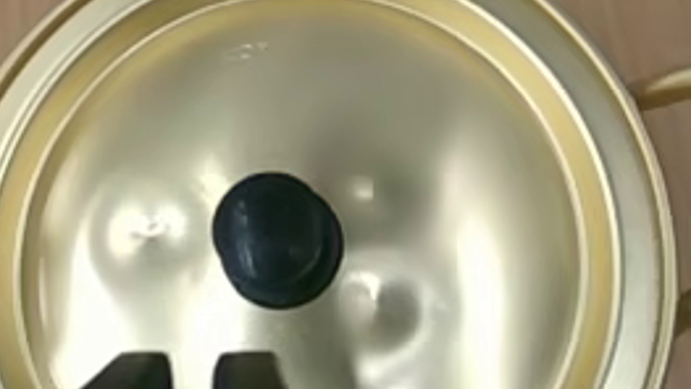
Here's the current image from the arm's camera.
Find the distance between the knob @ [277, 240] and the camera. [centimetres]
21.1
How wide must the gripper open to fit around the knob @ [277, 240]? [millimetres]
30
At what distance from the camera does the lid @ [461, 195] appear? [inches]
9.5
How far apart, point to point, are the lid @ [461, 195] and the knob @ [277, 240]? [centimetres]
5.3
